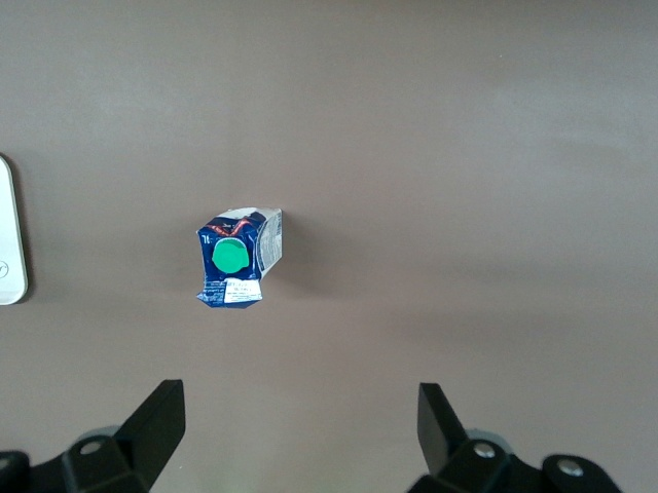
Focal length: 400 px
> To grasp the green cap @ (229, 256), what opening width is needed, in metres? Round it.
0.03
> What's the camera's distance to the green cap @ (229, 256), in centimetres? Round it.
37
